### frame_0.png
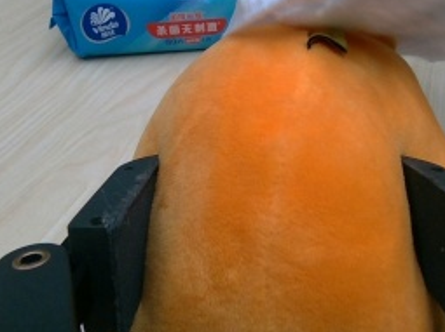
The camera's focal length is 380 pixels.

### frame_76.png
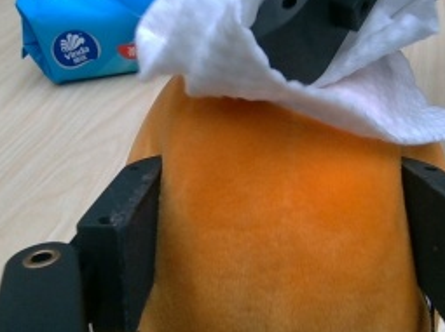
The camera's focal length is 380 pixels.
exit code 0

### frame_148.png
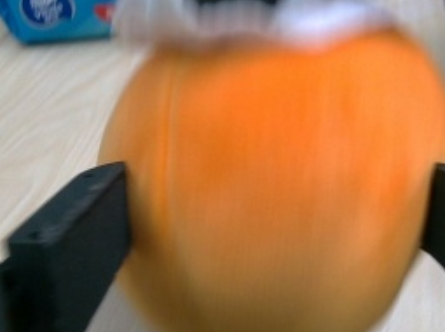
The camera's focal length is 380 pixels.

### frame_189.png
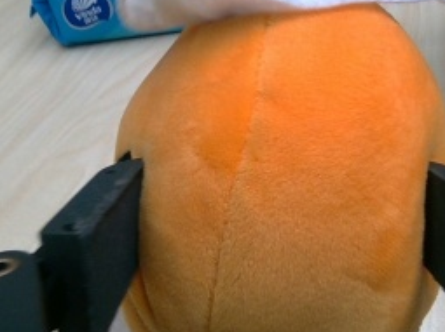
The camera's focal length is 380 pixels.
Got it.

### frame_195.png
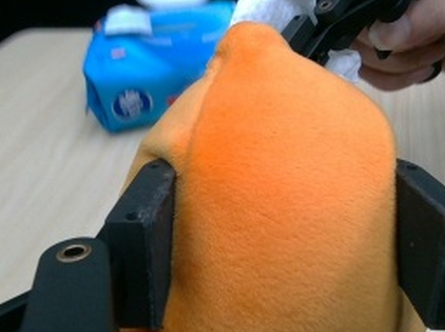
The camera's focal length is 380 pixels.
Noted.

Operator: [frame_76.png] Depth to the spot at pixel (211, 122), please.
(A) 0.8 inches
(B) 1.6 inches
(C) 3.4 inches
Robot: (C) 3.4 inches
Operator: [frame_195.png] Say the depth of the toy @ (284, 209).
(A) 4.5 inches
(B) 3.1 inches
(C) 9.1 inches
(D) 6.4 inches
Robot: (B) 3.1 inches
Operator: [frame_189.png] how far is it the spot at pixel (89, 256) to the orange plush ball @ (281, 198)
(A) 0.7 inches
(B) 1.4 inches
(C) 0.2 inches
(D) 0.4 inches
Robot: (B) 1.4 inches
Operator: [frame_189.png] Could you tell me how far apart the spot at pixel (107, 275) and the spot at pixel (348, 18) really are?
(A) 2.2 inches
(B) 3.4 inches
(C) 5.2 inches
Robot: (B) 3.4 inches
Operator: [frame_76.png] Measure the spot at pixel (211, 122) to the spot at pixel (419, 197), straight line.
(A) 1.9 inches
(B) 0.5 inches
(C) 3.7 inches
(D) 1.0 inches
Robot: (A) 1.9 inches
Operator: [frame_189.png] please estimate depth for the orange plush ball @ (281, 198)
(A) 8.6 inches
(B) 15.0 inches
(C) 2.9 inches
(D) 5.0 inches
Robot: (C) 2.9 inches
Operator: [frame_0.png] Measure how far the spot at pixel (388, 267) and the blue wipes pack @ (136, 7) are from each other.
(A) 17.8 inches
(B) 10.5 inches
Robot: (B) 10.5 inches
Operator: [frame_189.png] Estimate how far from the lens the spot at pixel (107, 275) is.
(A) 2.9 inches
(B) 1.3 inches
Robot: (A) 2.9 inches
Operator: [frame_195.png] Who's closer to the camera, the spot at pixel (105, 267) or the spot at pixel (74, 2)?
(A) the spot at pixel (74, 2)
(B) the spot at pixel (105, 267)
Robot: (B) the spot at pixel (105, 267)
